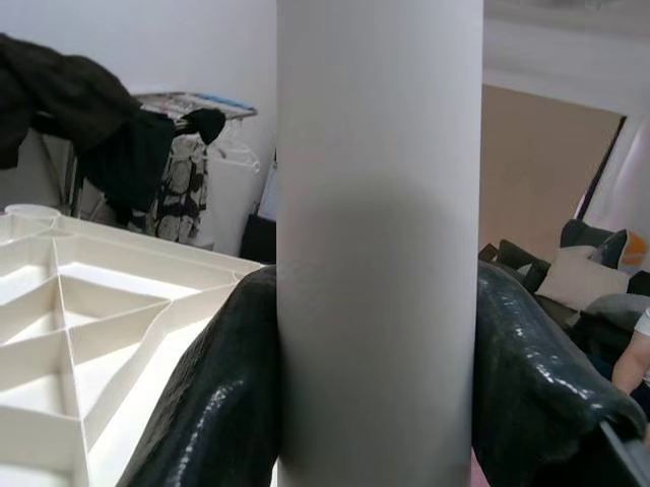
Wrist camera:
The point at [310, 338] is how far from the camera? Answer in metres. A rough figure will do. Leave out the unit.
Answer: 0.06
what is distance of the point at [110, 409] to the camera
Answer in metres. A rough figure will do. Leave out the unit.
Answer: 0.25
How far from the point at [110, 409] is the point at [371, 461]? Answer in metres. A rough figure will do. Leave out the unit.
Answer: 0.24
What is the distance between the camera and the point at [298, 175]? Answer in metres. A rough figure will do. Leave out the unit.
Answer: 0.06
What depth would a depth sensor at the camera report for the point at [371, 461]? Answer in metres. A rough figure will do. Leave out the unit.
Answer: 0.06
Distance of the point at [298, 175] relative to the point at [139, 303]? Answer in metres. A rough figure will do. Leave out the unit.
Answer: 0.35
